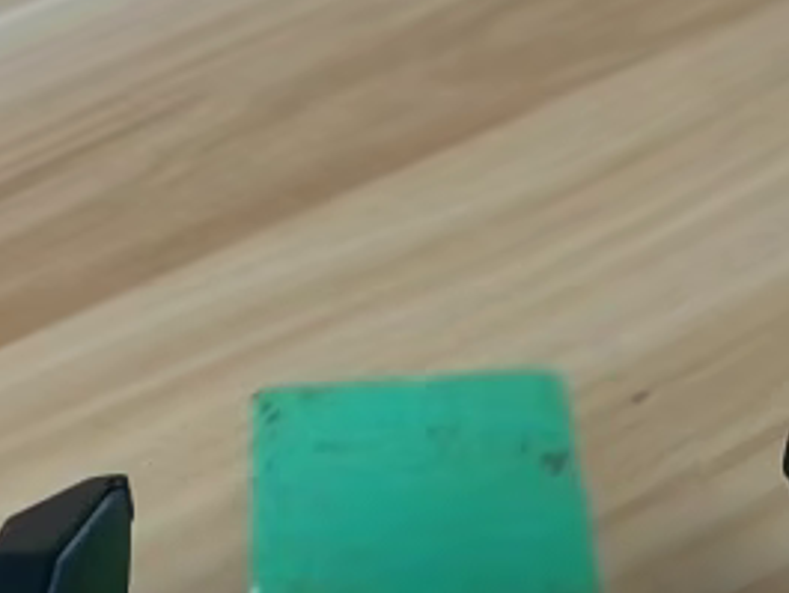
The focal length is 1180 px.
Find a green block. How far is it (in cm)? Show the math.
Location: (424, 546)
Edge pixels: (248, 590), (595, 565)
Apparent span = sqrt((595 - 248)^2 + (590 - 565)^2) = 348 px
Physical span: about 4.0 cm
Distance = focal length * physical span / apparent span = 1180 * 4.0 / 348 = 13.6 cm
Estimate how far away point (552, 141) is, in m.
0.223
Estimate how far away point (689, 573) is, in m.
0.174
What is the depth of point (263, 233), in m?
0.217
